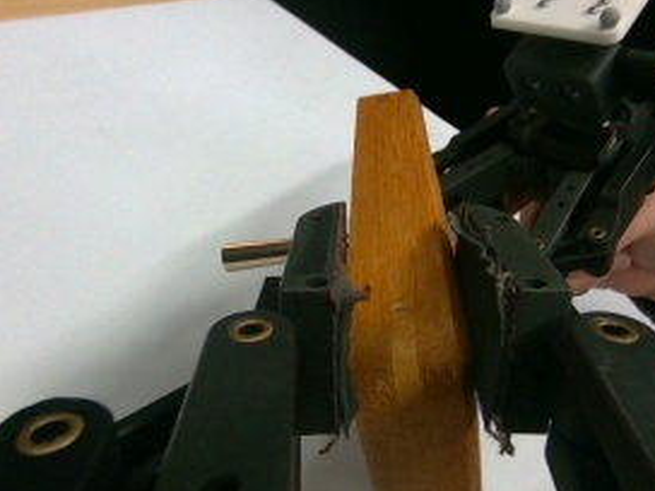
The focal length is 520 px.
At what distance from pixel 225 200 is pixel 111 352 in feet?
0.400

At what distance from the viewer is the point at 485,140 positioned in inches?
9.51

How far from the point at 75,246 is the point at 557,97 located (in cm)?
24.0

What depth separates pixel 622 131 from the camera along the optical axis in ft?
0.686

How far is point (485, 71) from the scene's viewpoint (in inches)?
34.99

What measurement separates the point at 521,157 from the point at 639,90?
2.10 inches

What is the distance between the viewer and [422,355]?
83 millimetres

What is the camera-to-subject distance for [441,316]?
0.287ft

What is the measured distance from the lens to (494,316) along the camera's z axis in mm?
79

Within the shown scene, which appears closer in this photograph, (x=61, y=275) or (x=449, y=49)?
(x=61, y=275)

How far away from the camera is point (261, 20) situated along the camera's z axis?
20.56 inches

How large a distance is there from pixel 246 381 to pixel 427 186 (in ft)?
0.286

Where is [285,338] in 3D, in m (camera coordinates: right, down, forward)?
(-0.005, 0.012, 0.070)

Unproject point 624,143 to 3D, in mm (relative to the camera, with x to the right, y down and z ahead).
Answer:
(125, -43, 211)

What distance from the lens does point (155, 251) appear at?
11.26 inches

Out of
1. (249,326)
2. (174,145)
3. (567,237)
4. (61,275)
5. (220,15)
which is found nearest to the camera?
(249,326)

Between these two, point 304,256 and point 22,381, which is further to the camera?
point 22,381

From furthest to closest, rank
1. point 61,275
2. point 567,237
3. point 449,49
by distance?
point 449,49, point 61,275, point 567,237

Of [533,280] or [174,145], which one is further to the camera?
[174,145]

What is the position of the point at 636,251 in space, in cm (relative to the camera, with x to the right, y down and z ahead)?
(15.9, 0.3, 25.9)

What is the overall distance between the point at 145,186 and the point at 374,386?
26.4 cm

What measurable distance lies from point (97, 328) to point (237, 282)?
74mm

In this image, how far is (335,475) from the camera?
0.235 metres
